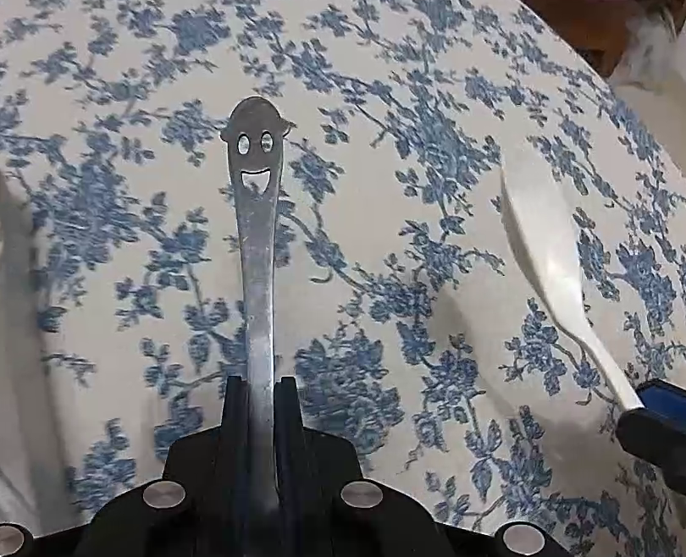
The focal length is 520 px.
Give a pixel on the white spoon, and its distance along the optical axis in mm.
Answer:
(547,239), 151 mm

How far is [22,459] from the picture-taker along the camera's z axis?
0.191 meters

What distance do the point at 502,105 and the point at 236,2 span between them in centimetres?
24.3

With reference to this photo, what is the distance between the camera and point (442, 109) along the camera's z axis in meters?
0.366

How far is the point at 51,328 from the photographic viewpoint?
0.744 ft

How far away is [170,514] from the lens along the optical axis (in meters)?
0.074

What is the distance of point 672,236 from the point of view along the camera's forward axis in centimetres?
34.9

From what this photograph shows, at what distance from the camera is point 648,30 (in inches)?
52.82

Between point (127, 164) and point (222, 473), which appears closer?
point (222, 473)

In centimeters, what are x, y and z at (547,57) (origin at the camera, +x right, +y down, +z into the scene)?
(20.6, -21.0, 44.8)

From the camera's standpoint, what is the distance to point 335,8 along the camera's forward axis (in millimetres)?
421

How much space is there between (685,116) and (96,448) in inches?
75.90

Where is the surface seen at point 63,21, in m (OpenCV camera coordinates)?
(-0.233, -0.223, 0.360)

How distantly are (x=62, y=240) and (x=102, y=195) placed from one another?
38 mm

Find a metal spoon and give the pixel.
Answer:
(259, 230)

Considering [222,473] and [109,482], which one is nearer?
[222,473]

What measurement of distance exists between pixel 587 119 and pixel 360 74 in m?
0.204

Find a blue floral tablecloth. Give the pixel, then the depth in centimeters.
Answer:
[179,44], 35.9 centimeters

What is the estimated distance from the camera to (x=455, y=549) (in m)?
0.075

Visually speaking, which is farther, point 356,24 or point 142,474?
point 356,24
